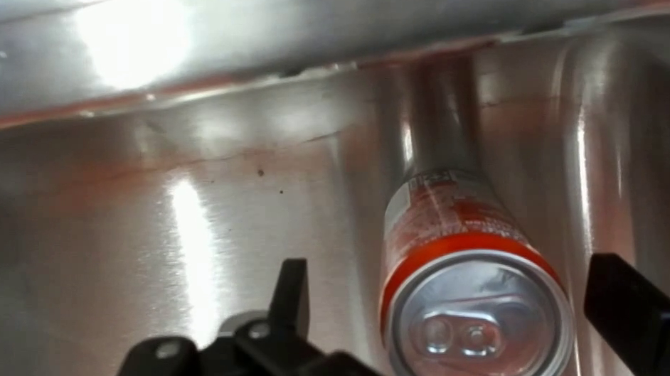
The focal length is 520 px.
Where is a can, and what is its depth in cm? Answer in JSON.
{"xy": [476, 313], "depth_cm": 14.7}
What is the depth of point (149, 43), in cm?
13.5
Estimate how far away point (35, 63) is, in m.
0.14
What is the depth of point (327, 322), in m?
0.26
